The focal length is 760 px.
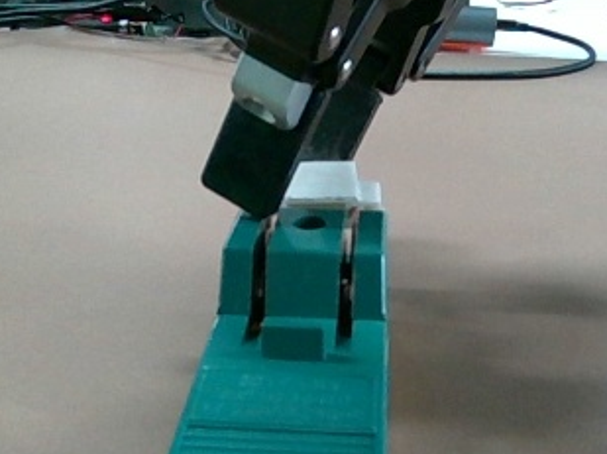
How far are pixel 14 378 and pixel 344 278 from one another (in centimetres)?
10.2

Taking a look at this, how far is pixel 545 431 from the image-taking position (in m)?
0.197

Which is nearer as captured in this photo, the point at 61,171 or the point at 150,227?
the point at 150,227

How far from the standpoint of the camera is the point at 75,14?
0.663 m

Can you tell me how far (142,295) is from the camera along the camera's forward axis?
26.4 cm

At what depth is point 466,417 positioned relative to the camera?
0.202m

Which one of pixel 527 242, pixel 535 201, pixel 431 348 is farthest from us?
pixel 535 201

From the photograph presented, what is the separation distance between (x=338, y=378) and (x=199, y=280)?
4.54 inches

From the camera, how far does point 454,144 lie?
0.410 metres

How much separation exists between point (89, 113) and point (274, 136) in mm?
298

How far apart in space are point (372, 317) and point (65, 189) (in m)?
0.208

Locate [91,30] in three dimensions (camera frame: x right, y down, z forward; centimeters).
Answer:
(-17.7, -16.4, 66.2)

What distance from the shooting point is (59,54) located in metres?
0.591

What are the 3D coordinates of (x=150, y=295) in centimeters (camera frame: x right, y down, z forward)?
(-5.3, 2.4, 26.4)

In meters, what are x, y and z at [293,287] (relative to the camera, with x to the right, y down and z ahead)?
(-0.002, 0.015, 0.187)

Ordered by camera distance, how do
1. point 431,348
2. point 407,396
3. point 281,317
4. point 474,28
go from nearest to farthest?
point 281,317 < point 407,396 < point 431,348 < point 474,28

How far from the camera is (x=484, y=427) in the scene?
0.199 m

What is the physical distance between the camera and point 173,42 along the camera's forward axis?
63.0 cm

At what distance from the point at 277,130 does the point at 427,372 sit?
0.087 metres

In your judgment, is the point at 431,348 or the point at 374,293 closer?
the point at 374,293

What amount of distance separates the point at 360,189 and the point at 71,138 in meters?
0.240

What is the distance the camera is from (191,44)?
62.4cm
